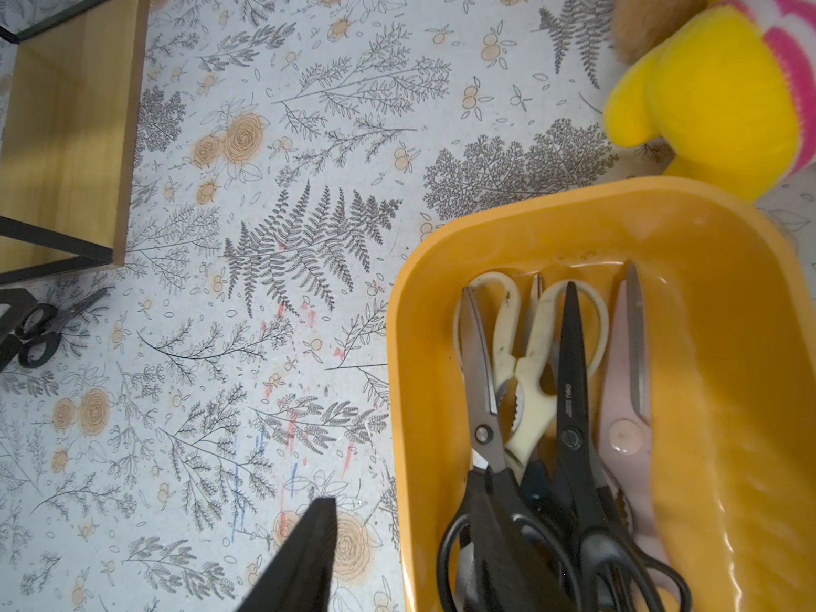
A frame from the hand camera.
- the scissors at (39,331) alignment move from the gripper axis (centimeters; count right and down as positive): -36.4, 8.2
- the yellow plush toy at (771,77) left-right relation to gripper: right
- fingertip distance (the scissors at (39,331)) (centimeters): 44.4
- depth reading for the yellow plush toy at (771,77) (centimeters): 13.0
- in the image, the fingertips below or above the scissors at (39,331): below
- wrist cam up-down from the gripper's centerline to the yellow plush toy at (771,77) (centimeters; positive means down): -10.3
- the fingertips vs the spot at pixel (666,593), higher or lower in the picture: higher
